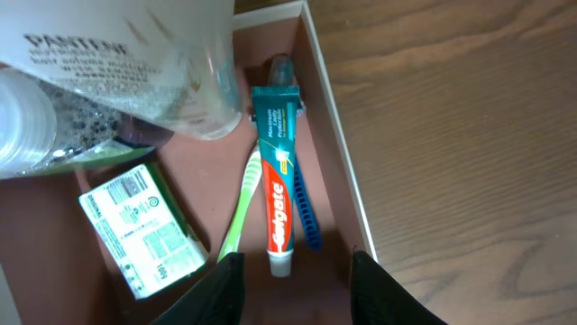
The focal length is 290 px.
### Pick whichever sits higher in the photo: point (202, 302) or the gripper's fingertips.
the gripper's fingertips

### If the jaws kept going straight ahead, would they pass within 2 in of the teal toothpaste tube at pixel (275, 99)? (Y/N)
Y

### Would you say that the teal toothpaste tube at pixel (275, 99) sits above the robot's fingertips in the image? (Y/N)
Y

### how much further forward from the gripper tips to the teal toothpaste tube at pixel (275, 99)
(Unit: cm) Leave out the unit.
12.9

